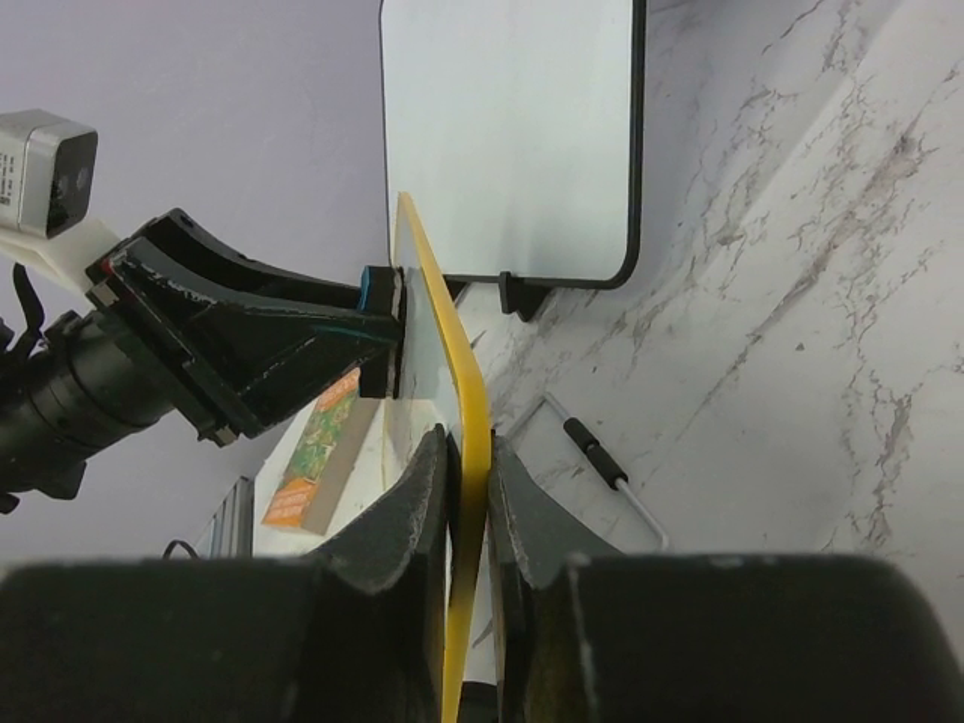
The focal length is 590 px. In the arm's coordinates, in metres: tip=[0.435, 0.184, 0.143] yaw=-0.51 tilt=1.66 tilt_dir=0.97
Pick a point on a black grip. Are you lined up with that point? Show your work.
Black grip: pixel (610, 473)
Spot straight below the gripper: (743, 610)
Error right in the picture ≈ -0.041 m
Error up in the picture ≈ 0.083 m
Picture right, in the arm's axes = (cos(yaw), sin(yaw)) = (cos(-0.51), sin(-0.51)) = (0.873, -0.488)
Picture up, in the arm's axes = (-sin(yaw), cos(yaw)) = (0.488, 0.873)
Move = error right × picture right + error up × picture up = -0.041 × (0.873, -0.488) + 0.083 × (0.488, 0.873) = (0.005, 0.092) m
Goal = tip + move = (0.435, 0.184) + (0.005, 0.092) = (0.440, 0.276) m
Length of the move = √(0.005² + 0.092²) = 0.092 m
Lined up (within 0.02 m)? 0.092 ≥ 0.02, so no
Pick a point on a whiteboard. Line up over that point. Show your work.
Whiteboard: pixel (514, 97)
Spot straight below the gripper: (743, 610)
Error right in the picture ≈ 0.005 m (measured parallel to the ground, though from here the point appears left of the landing spot)
Error up in the picture ≈ 0.326 m
Picture right, in the arm's axes = (cos(yaw), sin(yaw)) = (cos(-0.51), sin(-0.51)) = (0.873, -0.488)
Picture up, in the arm's axes = (-sin(yaw), cos(yaw)) = (0.488, 0.873)
Move = error right × picture right + error up × picture up = 0.005 × (0.873, -0.488) + 0.326 × (0.488, 0.873) = (0.163, 0.282) m
Goal = tip + move = (0.435, 0.184) + (0.163, 0.282) = (0.598, 0.466) m
Length of the move = √(0.163² + 0.282²) = 0.326 m
Already lined up (within 0.02 m)? 0.326 ≥ 0.02, so no
